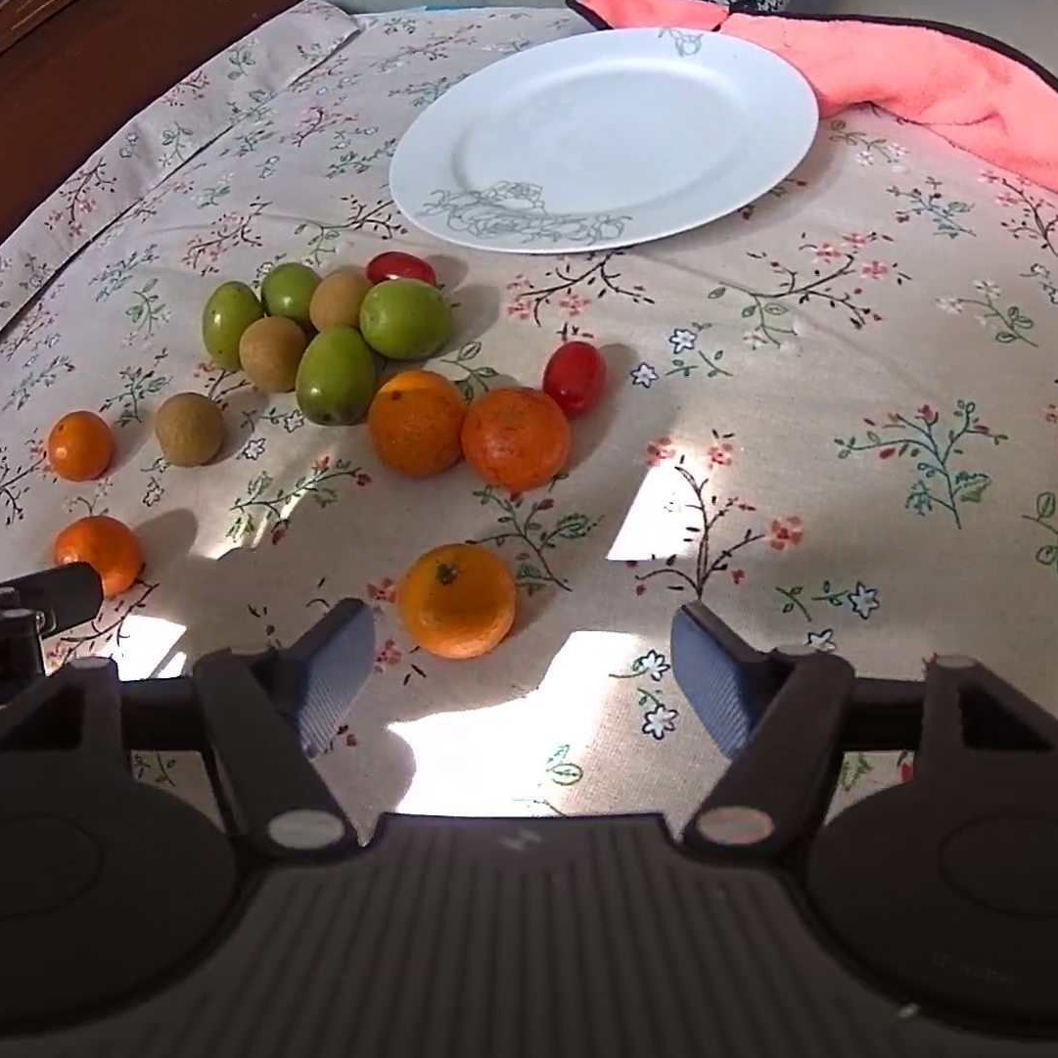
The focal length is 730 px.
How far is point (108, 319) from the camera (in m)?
0.339
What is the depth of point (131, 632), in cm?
22.4
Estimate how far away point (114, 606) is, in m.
0.233
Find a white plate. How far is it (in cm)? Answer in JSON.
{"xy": [624, 136], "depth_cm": 32.0}
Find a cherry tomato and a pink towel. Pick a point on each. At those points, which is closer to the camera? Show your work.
Cherry tomato: pixel (575, 371), depth ≈ 22.9 cm
Pink towel: pixel (945, 79), depth ≈ 26.8 cm
Comparison: 22.9 < 26.8
Answer: cherry tomato
